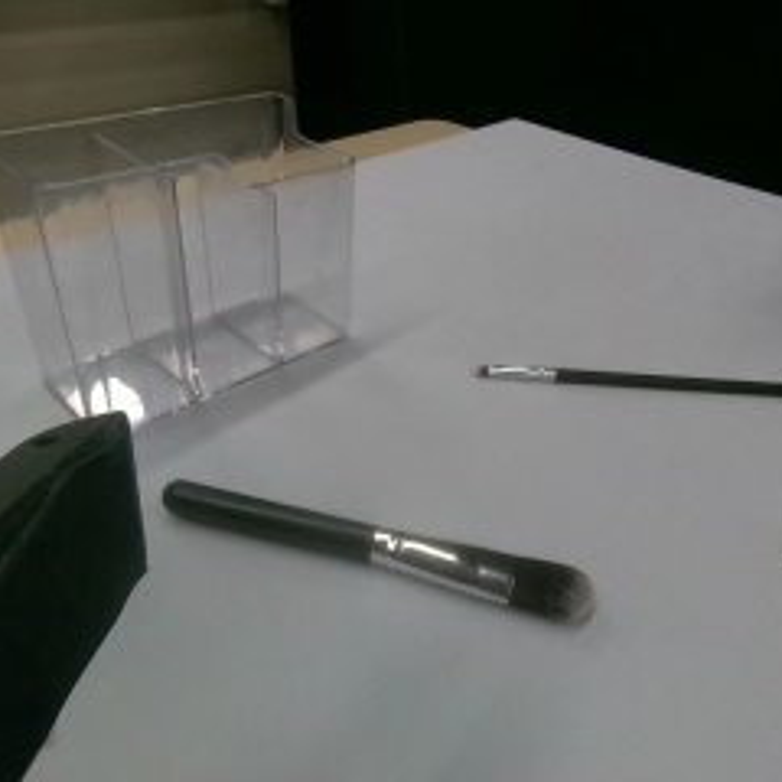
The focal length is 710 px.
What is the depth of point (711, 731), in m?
0.192
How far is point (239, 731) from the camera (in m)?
0.183
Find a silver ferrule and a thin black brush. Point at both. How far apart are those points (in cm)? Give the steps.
Silver ferrule: at (470, 568), depth ≈ 22.1 cm
Thin black brush: at (542, 588), depth ≈ 21.6 cm
Offset across the image ≈ 2.2 cm
Depth offset = 22.1 - 21.6 = 0.5 cm
Straight-line distance = √(offset across the image² + depth offset²) = √(2.2² + 0.5²) = 2.3 cm
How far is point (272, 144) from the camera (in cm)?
30.9
